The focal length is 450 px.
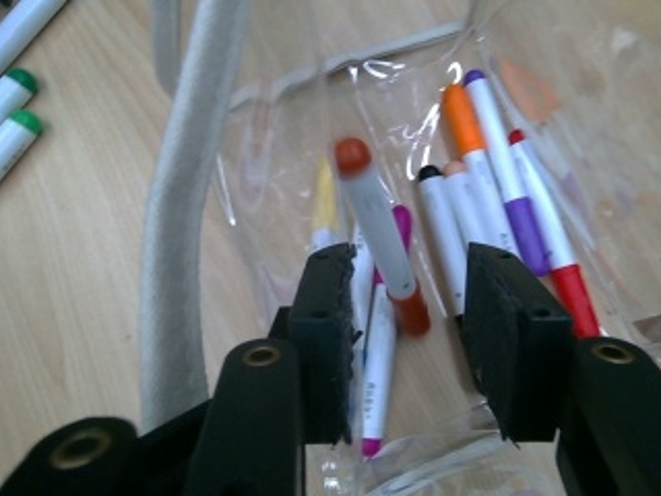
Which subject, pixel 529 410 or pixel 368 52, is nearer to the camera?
pixel 529 410

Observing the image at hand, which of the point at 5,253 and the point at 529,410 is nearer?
the point at 529,410

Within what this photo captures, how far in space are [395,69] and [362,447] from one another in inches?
8.97

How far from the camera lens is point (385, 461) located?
0.239m

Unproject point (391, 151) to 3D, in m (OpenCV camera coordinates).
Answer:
(0.038, -0.059, 0.276)

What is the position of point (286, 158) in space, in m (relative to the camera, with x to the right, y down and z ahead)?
(-0.026, -0.054, 0.274)

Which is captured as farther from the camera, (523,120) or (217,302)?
(523,120)

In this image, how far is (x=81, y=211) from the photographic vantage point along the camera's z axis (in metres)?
0.266

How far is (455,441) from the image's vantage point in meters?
0.241

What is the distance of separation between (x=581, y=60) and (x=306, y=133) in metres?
0.196

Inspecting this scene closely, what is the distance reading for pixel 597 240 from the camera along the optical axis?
267 mm

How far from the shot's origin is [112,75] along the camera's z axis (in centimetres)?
28.4

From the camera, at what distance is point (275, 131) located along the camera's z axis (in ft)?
0.909

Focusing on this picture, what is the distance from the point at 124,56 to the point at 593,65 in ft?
1.006

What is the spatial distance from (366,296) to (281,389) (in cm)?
18.6

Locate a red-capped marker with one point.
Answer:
[379, 226]

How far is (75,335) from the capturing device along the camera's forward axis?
0.826ft

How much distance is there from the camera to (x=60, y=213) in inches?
10.45
